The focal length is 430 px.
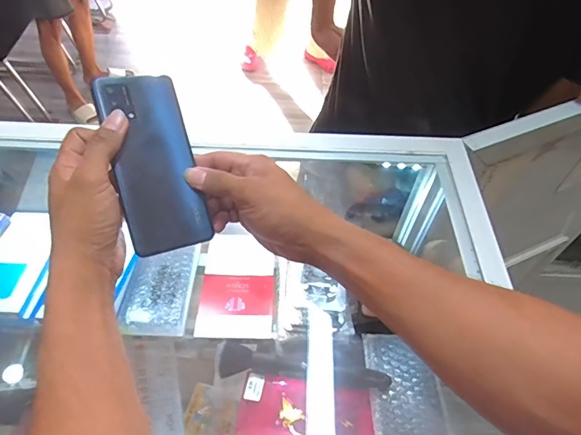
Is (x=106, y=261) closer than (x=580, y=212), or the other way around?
(x=106, y=261)

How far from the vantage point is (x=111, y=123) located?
35.2 cm

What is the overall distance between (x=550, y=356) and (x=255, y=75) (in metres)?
2.415

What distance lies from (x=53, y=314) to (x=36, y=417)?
0.217 feet

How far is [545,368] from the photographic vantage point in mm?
287

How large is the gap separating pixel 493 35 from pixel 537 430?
49.0cm

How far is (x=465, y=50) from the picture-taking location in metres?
0.602

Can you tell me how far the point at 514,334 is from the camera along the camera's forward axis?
0.300 m

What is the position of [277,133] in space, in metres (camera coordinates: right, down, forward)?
(-0.068, -0.454, 2.315)

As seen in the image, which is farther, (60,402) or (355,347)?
(355,347)

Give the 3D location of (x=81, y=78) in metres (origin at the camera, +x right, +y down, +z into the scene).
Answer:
(-1.116, -0.743, 2.295)

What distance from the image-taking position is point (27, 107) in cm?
185.0

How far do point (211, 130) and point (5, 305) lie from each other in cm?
215.5

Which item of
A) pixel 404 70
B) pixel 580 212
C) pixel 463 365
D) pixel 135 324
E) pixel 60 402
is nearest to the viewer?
pixel 60 402

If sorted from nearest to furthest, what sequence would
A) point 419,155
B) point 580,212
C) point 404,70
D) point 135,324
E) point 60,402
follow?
1. point 60,402
2. point 419,155
3. point 135,324
4. point 404,70
5. point 580,212

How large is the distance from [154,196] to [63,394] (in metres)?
0.166

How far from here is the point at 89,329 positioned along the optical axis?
0.299 m

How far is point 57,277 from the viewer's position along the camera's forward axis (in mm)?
311

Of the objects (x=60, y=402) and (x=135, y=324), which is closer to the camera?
(x=60, y=402)

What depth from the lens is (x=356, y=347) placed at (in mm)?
569

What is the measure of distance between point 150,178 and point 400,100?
0.460 metres

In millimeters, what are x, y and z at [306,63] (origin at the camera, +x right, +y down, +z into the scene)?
(85, -843, 2359)

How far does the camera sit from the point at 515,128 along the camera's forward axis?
0.552m
